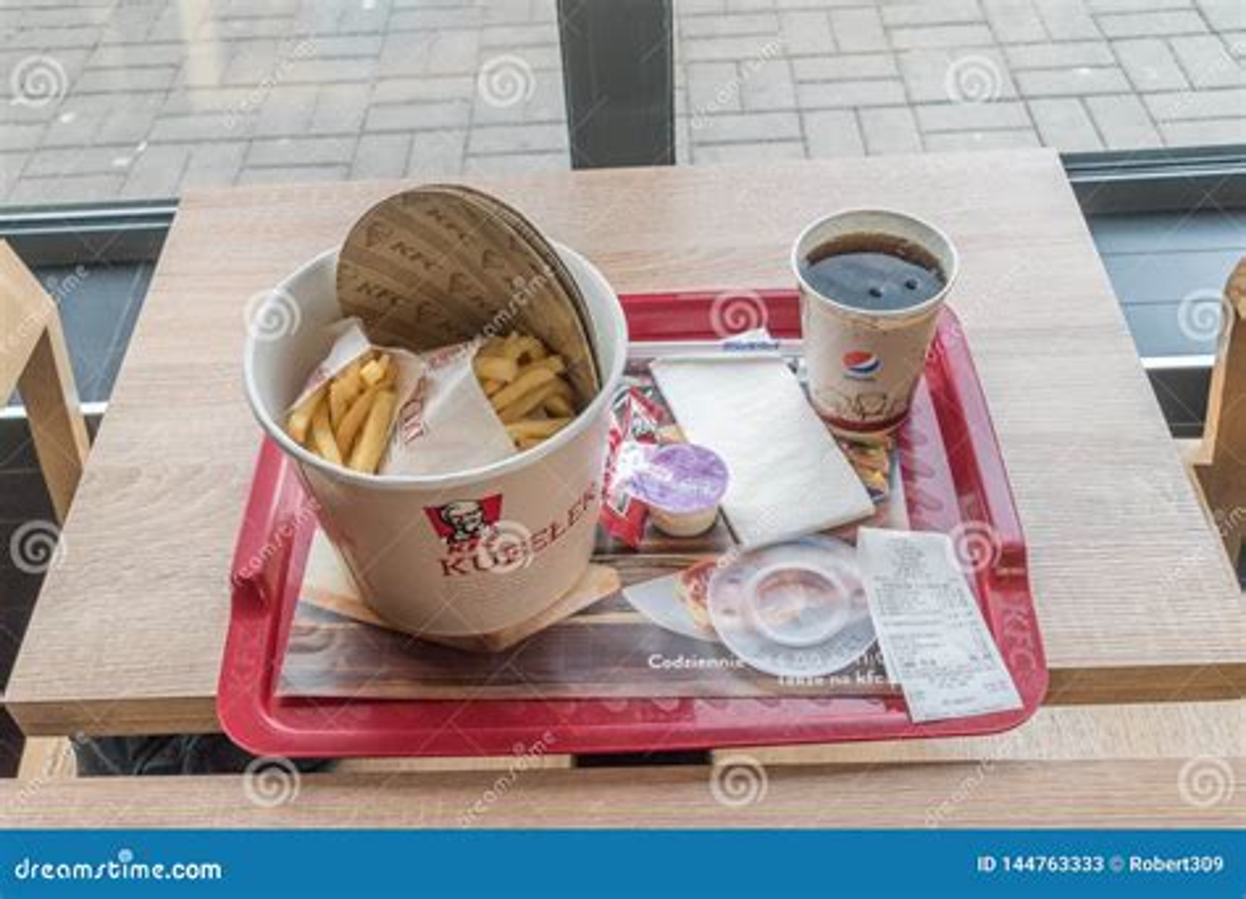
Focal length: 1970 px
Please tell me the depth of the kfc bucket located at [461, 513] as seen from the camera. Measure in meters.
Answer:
Roughly 0.932 m
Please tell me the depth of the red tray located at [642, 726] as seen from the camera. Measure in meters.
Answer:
Roughly 0.992 m
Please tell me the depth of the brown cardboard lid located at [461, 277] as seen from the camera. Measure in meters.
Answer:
Roughly 1.025 m
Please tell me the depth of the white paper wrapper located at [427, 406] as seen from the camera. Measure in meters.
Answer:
Roughly 0.977 m
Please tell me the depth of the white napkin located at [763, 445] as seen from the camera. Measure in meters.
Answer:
Roughly 1.109 m
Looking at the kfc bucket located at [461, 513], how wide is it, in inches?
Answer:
Roughly 7.9 in
